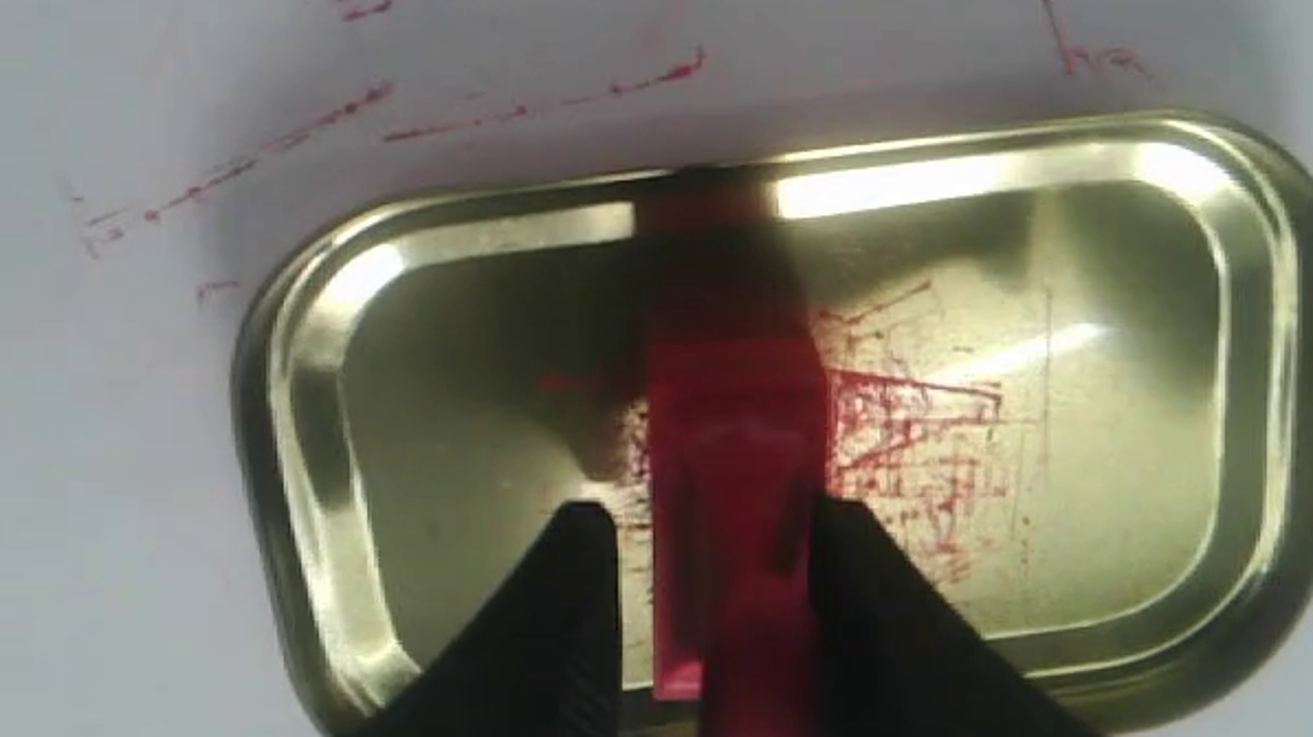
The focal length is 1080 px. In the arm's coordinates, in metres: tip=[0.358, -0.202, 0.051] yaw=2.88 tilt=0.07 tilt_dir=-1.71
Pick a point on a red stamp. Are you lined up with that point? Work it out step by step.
Red stamp: at (733, 447)
Spot straight below the gripper: (712, 578)
Offset right in the picture ≈ 0.002 m
Offset up in the picture ≈ 0.015 m
Picture right, in the arm's axes = (cos(yaw), sin(yaw)) = (cos(2.88), sin(2.88)) = (-0.966, 0.259)
Picture up, in the arm's axes = (-sin(yaw), cos(yaw)) = (-0.259, -0.966)
Move = offset right * picture right + offset up * picture up = 0.002 * (-0.966, 0.259) + 0.015 * (-0.259, -0.966) = (-0.006, -0.014) m
Goal = tip + move = (0.358, -0.202) + (-0.006, -0.014) = (0.352, -0.216) m
Length of the move = sqrt((-0.006)^2 + (-0.014)^2) = 0.015 m
Lined up (within 0.02 m)? 0.015 < 0.02, so yes
